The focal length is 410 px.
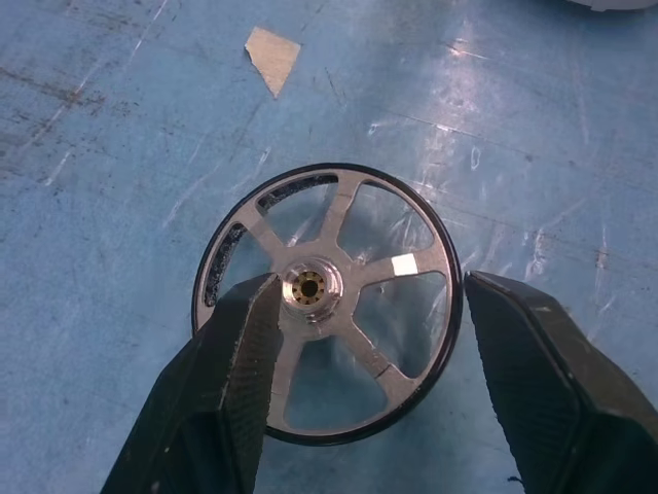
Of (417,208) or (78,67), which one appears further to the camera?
(78,67)

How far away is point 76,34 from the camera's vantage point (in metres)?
0.181

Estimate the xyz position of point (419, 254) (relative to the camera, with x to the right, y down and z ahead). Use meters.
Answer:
(0.025, 0.001, 0.119)

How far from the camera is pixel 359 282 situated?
0.380 feet

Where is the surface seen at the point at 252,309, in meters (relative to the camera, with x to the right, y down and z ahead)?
(-0.016, 0.011, 0.080)

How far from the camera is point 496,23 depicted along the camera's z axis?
6.86 inches

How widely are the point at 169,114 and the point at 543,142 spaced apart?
151 mm

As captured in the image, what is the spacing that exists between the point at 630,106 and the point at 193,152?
17.6cm

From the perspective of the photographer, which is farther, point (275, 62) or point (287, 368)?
point (275, 62)

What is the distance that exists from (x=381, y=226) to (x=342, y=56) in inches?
3.13

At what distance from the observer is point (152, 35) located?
0.587ft

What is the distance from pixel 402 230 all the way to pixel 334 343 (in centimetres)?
4.7

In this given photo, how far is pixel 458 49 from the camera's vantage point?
0.171 metres

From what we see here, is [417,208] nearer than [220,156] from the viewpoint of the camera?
Yes

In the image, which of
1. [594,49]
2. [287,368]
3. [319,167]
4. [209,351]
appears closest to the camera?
[209,351]

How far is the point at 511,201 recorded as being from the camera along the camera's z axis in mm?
151

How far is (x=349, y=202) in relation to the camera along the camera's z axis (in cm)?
12.9

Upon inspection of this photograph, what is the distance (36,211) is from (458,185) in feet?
0.539

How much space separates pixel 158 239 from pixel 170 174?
27 mm

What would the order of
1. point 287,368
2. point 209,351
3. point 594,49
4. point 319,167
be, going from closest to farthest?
point 209,351 → point 287,368 → point 319,167 → point 594,49

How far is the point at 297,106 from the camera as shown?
0.166 m

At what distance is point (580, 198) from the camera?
151mm

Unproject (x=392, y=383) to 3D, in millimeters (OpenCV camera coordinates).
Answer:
(16, 35, 107)
